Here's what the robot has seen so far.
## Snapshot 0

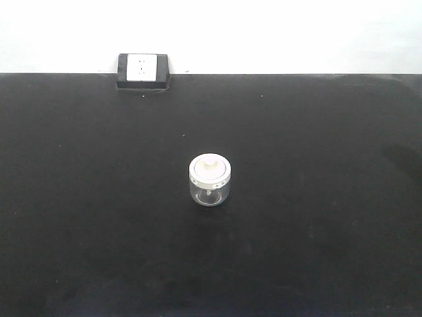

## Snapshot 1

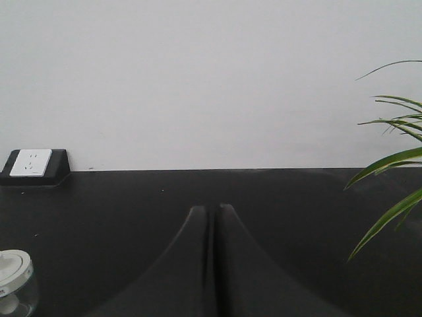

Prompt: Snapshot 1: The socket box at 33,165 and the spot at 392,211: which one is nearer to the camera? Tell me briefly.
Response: Should be the spot at 392,211.

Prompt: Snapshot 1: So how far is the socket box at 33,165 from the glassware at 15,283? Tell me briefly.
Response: They're about 50.6 centimeters apart.

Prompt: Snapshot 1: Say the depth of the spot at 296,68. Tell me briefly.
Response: Looks like 83.8 centimeters.

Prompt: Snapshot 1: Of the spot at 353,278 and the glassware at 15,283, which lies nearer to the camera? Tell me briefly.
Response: The nearer one is the glassware at 15,283.

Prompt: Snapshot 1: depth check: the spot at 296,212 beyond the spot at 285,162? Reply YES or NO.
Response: NO.

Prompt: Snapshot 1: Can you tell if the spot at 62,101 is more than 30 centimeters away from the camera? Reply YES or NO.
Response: YES.

